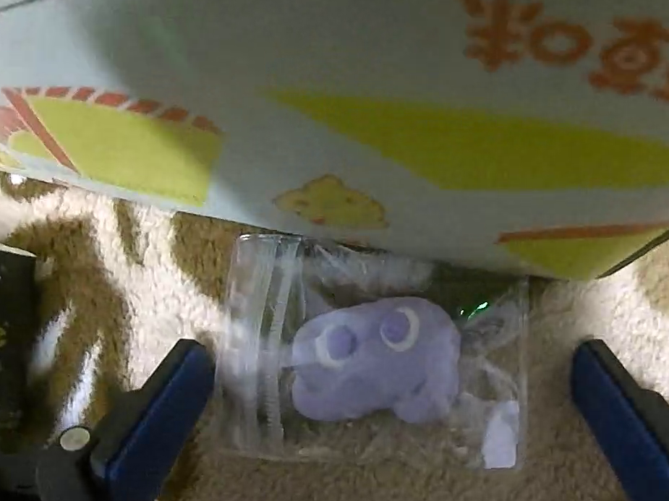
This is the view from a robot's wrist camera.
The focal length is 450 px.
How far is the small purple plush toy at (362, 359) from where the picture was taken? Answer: 10.0cm
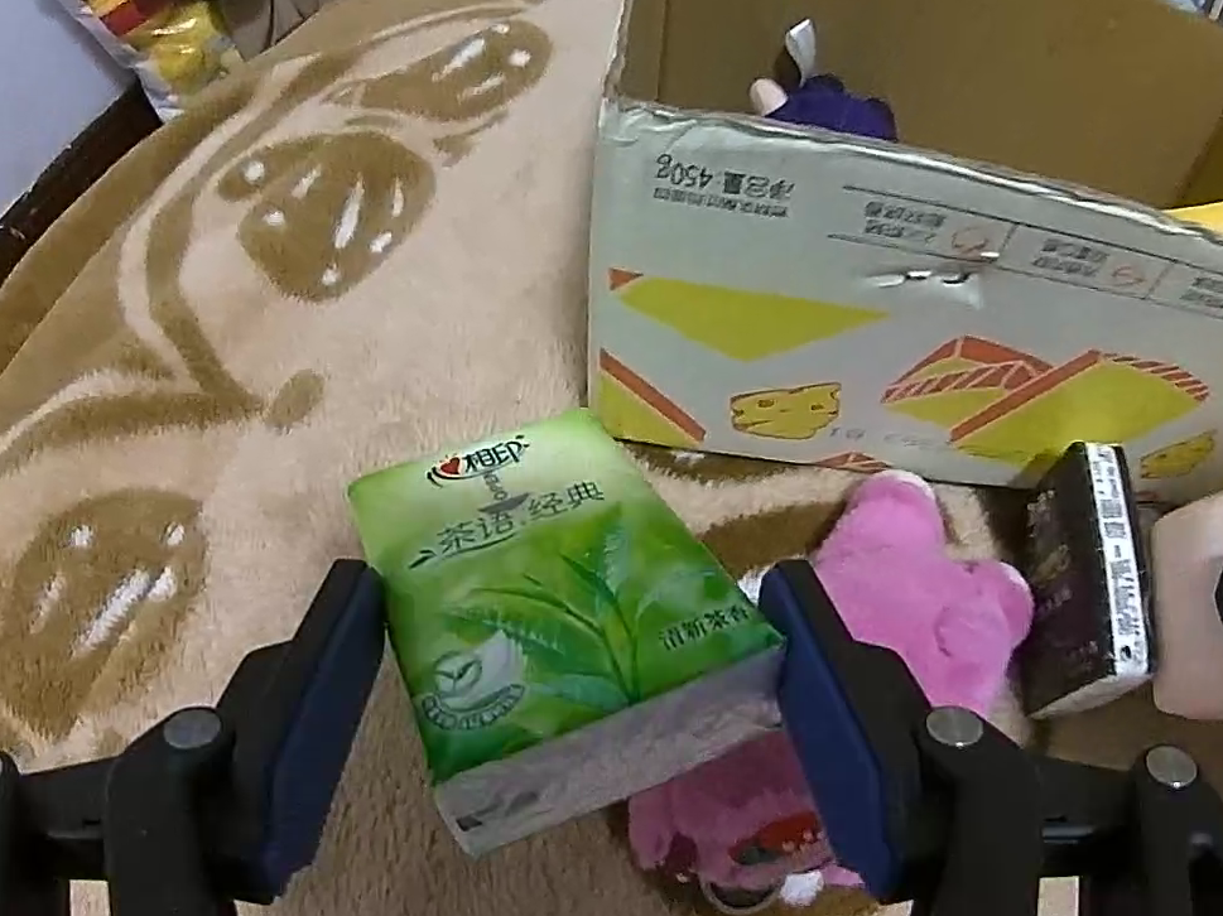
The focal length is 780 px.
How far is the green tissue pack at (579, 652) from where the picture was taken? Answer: 10.2cm
